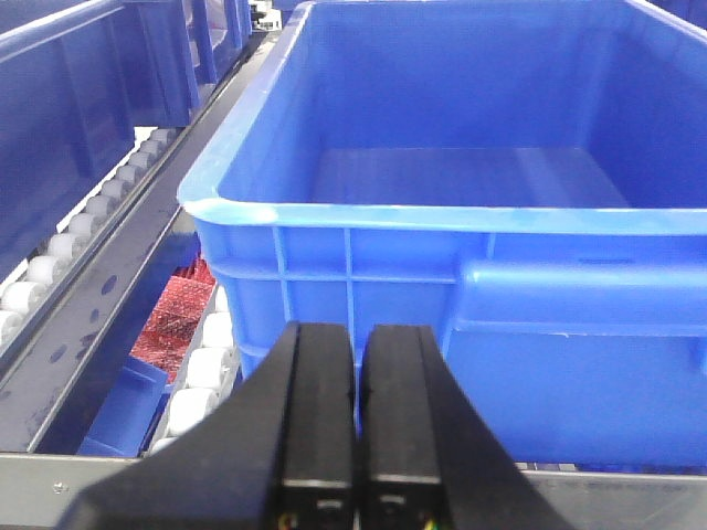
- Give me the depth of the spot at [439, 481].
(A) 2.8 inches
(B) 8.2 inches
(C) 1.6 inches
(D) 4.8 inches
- (A) 2.8 inches
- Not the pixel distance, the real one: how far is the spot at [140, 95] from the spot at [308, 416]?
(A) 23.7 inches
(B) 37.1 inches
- (A) 23.7 inches
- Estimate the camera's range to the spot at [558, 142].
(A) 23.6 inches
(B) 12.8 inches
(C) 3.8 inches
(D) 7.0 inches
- (A) 23.6 inches
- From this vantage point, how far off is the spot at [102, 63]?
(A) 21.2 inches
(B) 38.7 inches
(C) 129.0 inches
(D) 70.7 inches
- (A) 21.2 inches
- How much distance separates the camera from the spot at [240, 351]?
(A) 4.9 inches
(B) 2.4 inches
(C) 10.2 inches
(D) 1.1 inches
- (C) 10.2 inches
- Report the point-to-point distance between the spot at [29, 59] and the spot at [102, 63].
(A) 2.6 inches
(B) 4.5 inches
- (B) 4.5 inches
